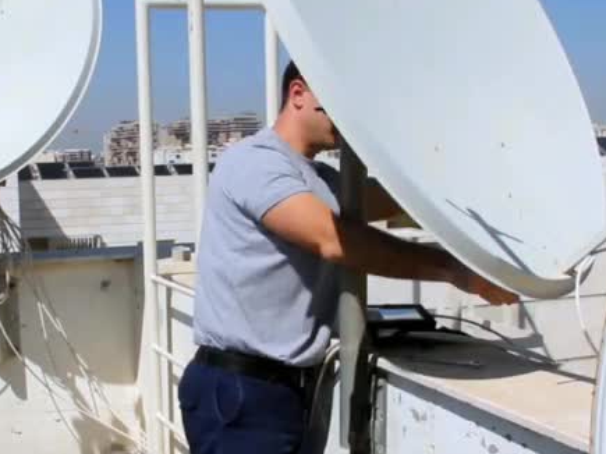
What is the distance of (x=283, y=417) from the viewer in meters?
1.74

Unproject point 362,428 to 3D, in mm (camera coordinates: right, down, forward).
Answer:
(105, 353, 1627)

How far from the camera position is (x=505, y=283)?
1267 mm

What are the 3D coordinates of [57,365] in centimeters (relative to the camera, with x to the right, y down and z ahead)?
(-104, 59, 387)

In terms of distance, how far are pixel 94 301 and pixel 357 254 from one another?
2678 millimetres

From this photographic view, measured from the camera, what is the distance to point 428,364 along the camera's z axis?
1.61 metres

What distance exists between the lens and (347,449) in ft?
5.57

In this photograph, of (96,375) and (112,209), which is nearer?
(96,375)

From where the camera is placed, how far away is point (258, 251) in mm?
1665

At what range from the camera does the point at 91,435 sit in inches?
155

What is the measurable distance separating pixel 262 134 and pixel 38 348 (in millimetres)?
2472

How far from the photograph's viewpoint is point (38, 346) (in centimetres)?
384

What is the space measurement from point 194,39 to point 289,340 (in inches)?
60.0

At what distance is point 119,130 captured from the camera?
1646 centimetres

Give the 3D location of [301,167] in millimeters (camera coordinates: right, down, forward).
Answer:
(-3, -107, 1665)

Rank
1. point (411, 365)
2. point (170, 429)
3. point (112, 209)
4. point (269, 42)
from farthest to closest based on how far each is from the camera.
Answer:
point (112, 209)
point (170, 429)
point (269, 42)
point (411, 365)

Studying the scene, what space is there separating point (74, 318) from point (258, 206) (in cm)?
254

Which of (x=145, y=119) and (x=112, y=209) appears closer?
(x=145, y=119)

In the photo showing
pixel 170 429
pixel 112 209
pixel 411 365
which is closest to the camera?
pixel 411 365

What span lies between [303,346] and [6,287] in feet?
7.57

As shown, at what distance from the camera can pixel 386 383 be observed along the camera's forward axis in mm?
1629

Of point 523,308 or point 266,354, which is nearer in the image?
point 266,354

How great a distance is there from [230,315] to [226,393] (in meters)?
0.15
